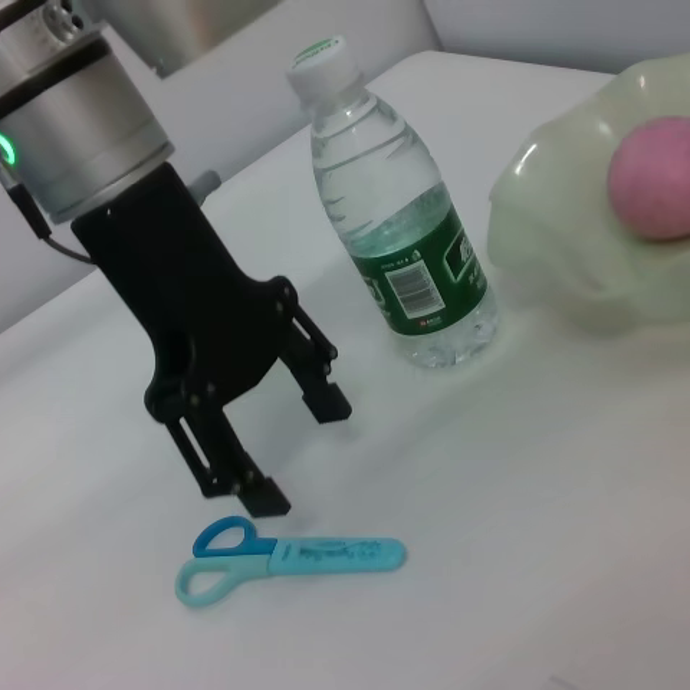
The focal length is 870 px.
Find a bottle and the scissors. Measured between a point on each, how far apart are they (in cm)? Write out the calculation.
Bottle: pixel (388, 207), depth ≈ 41.8 cm
Scissors: pixel (258, 559), depth ≈ 41.6 cm
Gap in the image plane ≈ 18.0 cm
Depth gap = 41.8 - 41.6 = 0.2 cm
Straight-line distance = √(gap in the image plane² + depth gap²) = √(18.0² + 0.2²) = 18.0 cm
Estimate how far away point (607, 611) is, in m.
0.322
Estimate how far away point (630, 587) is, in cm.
32.6
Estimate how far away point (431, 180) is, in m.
0.425
